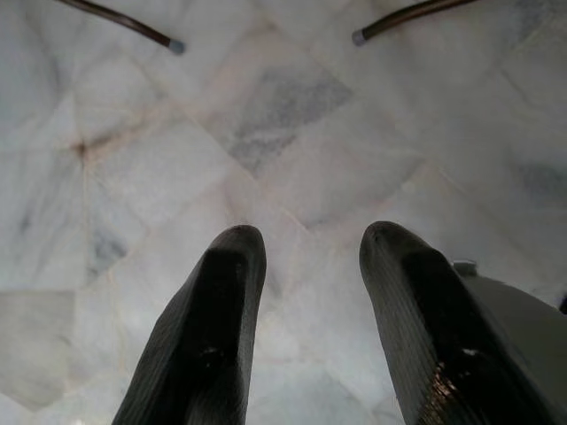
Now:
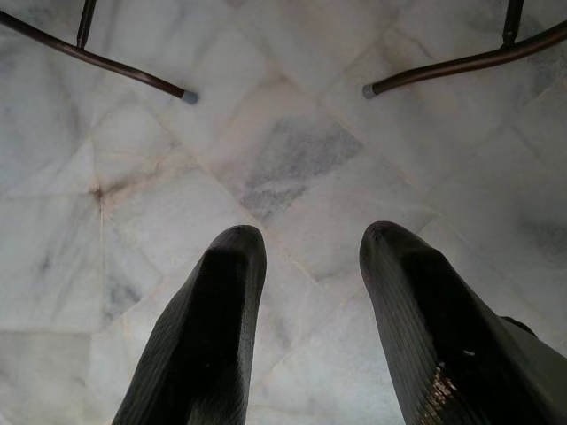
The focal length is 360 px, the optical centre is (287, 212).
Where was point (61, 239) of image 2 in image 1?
[42, 196]
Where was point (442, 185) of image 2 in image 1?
[432, 129]
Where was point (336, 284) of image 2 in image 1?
[326, 231]
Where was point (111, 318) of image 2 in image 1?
[96, 274]
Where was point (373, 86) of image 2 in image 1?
[362, 31]
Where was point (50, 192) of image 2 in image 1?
[29, 148]
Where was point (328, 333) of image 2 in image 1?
[318, 279]
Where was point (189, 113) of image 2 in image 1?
[175, 64]
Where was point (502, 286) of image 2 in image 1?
[491, 227]
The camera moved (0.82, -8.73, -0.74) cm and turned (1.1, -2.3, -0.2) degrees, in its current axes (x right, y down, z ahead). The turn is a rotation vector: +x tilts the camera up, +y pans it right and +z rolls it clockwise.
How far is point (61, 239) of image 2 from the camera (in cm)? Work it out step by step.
In image 1: (42, 196)
Lens distortion: small
With the camera's turn undone = (42, 196) rotated by (-1.1, 2.3, 0.2) degrees = (63, 202)
Parallax in y = 202 − 239 = -37 px
Pixels from centre = 202 − 212 = -10 px
Depth = (focal length × move down − pixels from centre × move ahead) ÷ parallax = (360 × (-8.73) − (-10) × (-0.74)) ÷ (-37) = (-3142.8 − 7.4) ÷ (-37) = -3150.2 ÷ (-37) = 85.1 cm
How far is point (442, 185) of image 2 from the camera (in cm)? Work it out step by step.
In image 1: (432, 129)
Lens distortion: small
With the camera's turn undone = (432, 129) rotated by (-1.1, 2.3, 0.2) degrees = (449, 135)
Parallax in y = 135 − 185 = -50 px
Pixels from centre = 135 − 212 = -77 px
Depth = (focal length × move down − pixels from centre × move ahead) ÷ parallax = (360 × (-8.73) − (-77) × (-0.74)) ÷ (-50) = (-3142.8 − 56.98) ÷ (-50) = -3199.78 ÷ (-50) = 64.0 cm
